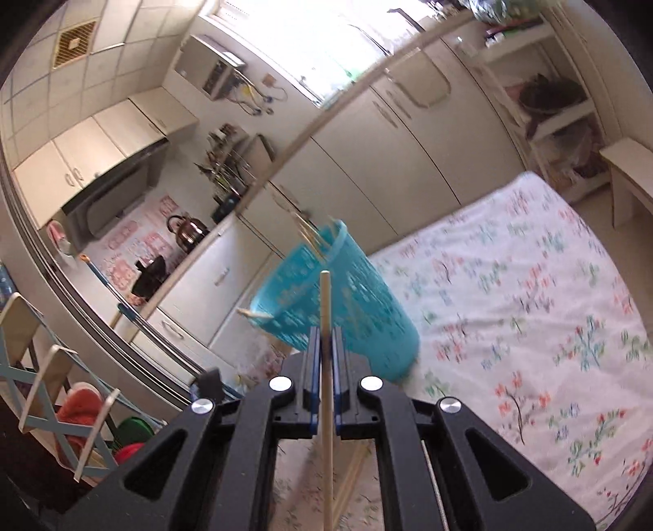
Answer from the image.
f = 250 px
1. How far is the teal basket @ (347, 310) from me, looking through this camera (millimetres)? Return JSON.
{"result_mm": 209}
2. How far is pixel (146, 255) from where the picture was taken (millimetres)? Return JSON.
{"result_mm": 1471}
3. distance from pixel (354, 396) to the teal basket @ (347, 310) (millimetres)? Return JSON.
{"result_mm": 133}
